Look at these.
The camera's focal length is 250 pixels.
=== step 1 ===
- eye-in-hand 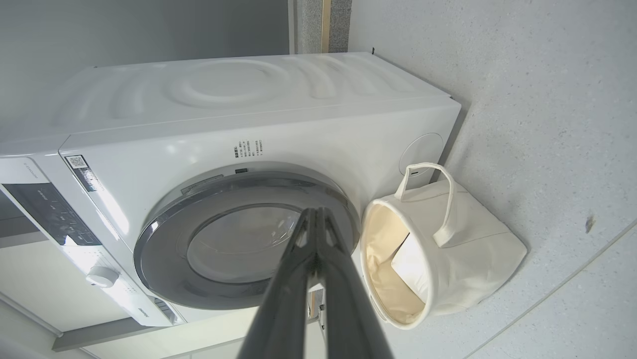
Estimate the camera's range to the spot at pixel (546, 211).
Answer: 415 mm.
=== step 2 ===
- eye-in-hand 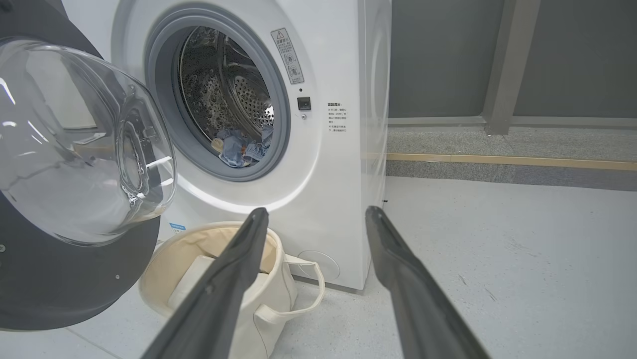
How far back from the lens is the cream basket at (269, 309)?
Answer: 419 mm.
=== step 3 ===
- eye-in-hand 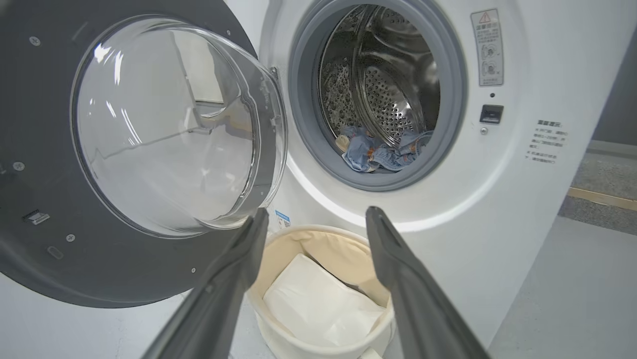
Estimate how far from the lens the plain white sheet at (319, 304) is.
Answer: 541 mm.
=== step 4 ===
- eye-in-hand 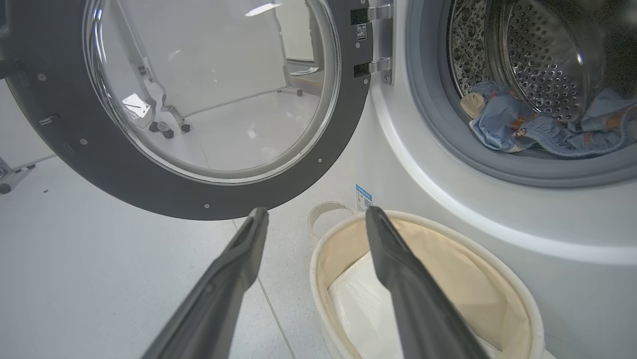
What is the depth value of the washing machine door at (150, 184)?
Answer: 354 mm.
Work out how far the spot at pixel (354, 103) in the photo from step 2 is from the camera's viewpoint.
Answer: 381 mm.
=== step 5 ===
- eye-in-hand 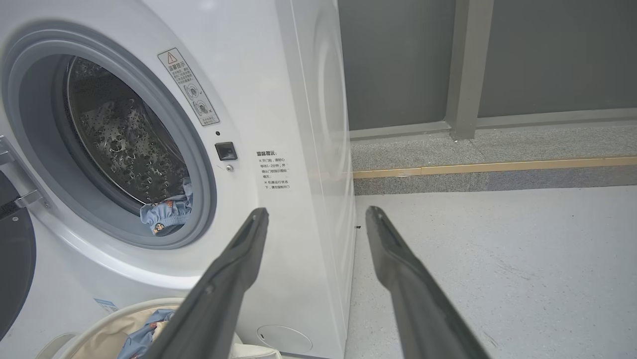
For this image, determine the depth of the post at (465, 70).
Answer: 950 mm.
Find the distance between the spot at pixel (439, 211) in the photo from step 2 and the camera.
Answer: 878 mm.
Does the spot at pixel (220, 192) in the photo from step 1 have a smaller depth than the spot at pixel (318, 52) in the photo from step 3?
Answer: Yes.
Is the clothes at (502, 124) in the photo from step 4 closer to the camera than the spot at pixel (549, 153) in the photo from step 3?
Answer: No.
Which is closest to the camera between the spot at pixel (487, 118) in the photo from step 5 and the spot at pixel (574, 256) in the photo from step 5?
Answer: The spot at pixel (574, 256) in the photo from step 5.
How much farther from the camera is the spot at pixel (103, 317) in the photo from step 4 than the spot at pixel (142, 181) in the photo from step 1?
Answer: 156 mm.
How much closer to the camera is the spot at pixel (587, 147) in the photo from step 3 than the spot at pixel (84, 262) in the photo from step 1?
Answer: 212 mm.
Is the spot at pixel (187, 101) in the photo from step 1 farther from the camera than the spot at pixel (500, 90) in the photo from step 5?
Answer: No.
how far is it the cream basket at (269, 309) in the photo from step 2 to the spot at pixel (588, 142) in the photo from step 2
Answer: 1355 mm.
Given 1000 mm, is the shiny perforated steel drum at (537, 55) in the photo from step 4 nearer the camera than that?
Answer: Yes.
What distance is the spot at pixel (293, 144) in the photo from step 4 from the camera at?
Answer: 439 mm.
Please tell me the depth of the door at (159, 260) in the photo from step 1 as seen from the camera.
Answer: 451 mm.
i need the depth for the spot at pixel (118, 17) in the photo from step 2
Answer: 444 mm.
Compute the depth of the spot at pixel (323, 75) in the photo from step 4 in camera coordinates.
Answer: 387 mm.
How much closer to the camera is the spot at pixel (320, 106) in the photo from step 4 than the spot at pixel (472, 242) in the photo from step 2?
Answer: 319 mm.
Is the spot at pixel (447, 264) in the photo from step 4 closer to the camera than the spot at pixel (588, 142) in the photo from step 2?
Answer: Yes.
